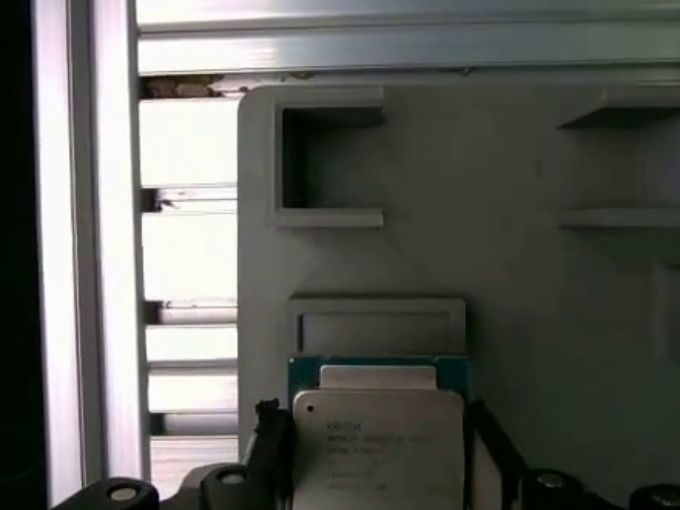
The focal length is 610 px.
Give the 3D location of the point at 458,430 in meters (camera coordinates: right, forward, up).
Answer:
(0.029, 0.152, -0.043)

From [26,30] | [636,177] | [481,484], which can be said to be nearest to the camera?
[481,484]

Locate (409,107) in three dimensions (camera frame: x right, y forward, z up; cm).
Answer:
(2.3, 20.4, 5.0)

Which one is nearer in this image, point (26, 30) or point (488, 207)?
point (488, 207)

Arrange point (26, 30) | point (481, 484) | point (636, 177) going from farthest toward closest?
1. point (26, 30)
2. point (636, 177)
3. point (481, 484)

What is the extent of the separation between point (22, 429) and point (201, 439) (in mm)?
1016

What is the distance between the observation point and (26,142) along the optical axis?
1.02 metres

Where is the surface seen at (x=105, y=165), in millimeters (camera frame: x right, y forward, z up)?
(-83, 214, 32)

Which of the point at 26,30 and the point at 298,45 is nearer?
the point at 298,45

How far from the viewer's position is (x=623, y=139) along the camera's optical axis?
20.2cm

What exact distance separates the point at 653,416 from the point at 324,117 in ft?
0.49

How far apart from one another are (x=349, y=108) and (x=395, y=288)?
66 mm

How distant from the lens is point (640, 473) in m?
0.21

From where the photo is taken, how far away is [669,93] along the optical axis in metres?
0.17

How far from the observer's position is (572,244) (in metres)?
0.21

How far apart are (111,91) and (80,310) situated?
78mm

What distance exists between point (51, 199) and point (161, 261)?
44 mm

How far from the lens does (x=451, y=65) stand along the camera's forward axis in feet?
0.69

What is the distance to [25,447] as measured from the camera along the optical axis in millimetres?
1073

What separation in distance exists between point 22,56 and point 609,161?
1.07 meters

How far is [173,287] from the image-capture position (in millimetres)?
217

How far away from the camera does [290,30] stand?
210 mm

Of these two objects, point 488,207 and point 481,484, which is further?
point 488,207
